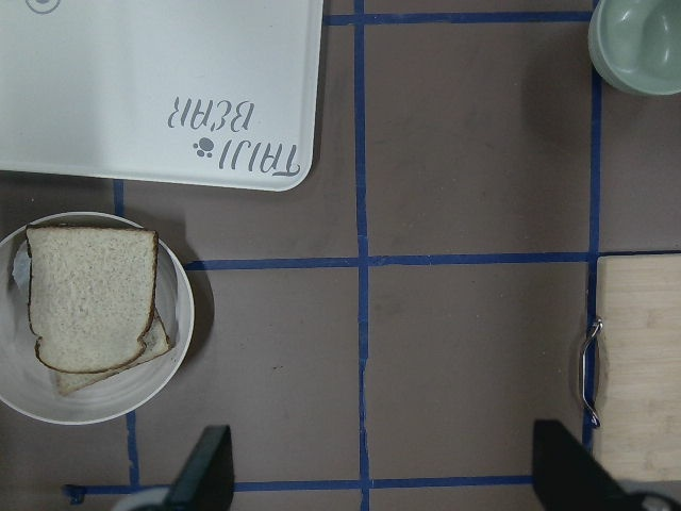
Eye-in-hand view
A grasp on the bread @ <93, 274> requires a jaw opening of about 11.7 cm.
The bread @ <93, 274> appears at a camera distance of 46.0 cm.
